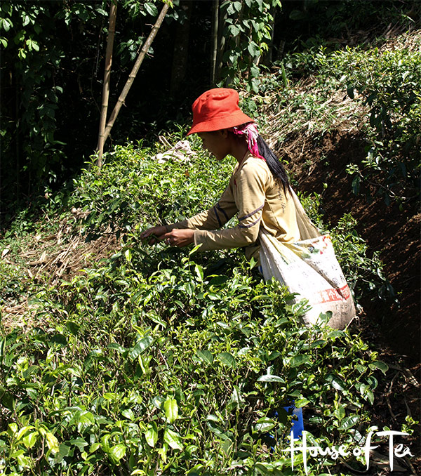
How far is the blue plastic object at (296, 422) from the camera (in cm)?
219.2
